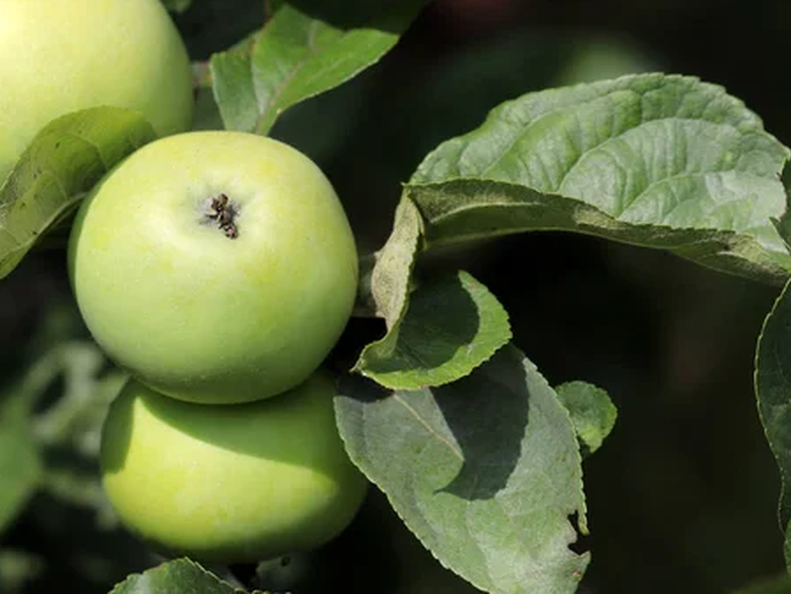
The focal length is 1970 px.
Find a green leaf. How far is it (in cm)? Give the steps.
Position in the image: (615, 173)
Edge pixels: (421, 166), (777, 180)
Apparent span = √((777 - 421)² + (180 - 166)²) = 356 px
Real span ≈ 8.7 cm
Depth = focal length × real span / apparent span = 1970 × 8.7 / 356 = 48.1 cm
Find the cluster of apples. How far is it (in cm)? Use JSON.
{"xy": [152, 240], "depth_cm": 44.1}
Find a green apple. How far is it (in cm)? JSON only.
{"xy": [23, 60], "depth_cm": 46.4}
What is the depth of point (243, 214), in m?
0.45
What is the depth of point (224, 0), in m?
0.55
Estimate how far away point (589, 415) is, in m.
0.46
